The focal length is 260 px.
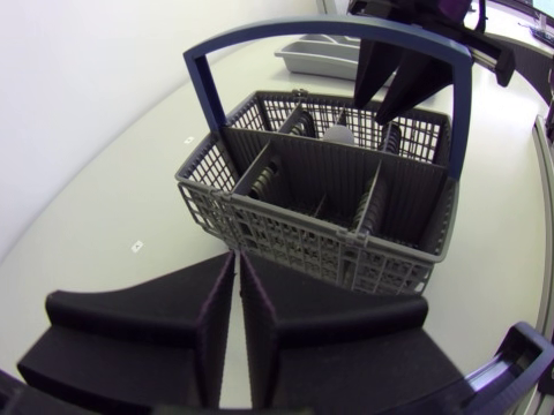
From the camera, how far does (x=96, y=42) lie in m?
0.428

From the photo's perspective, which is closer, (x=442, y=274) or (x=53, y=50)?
(x=442, y=274)

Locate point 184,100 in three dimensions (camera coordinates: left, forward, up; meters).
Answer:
(0.231, 0.594, 0.271)

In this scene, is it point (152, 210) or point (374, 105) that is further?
point (152, 210)

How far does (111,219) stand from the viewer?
0.381 m

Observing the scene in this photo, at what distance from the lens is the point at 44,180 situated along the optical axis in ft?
1.478

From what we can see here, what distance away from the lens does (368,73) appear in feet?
0.586

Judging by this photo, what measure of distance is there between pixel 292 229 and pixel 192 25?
756 mm

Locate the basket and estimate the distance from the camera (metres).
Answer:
(339, 197), 0.248 metres

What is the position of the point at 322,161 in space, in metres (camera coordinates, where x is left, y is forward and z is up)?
(-0.042, 0.231, 0.040)

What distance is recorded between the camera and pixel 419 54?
13.2cm

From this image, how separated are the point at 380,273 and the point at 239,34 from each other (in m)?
0.185

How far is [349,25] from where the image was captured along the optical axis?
113mm

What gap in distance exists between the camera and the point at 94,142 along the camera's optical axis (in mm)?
535

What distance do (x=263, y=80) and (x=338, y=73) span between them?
18.2cm

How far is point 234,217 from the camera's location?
22.1 cm

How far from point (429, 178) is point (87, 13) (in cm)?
74.0

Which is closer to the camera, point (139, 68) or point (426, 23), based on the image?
point (426, 23)
